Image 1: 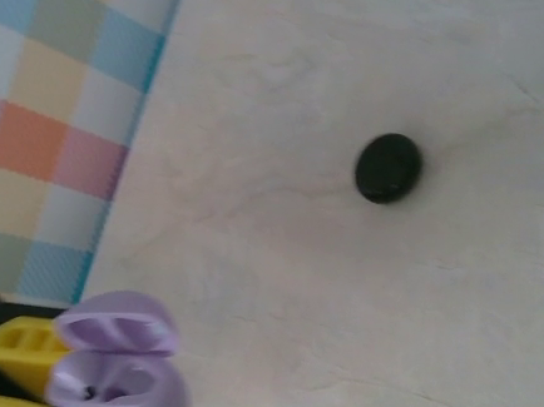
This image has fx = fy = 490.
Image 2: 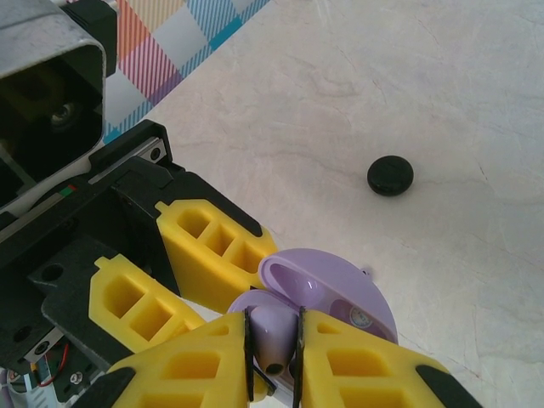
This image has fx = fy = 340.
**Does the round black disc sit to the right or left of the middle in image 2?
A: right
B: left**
A

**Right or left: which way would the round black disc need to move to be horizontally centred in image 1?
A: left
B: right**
A

